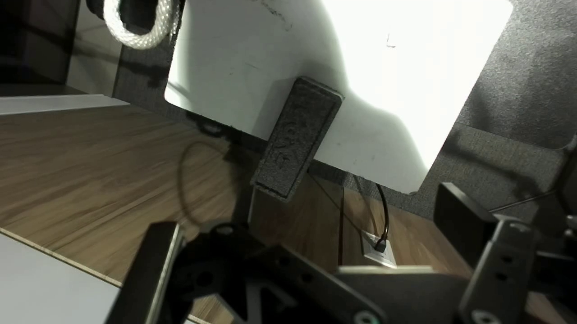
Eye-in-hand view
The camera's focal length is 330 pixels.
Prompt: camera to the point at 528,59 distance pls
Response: In camera coordinates, the point at 528,59 has a depth of 13.6 inches.

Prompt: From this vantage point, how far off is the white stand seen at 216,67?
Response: The scene depth at the white stand seen at 216,67 is 14.0 inches.

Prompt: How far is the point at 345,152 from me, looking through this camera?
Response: The scene depth at the point at 345,152 is 13.8 inches.

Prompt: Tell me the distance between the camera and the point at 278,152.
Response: The photo places the point at 278,152 at a depth of 13.2 inches.

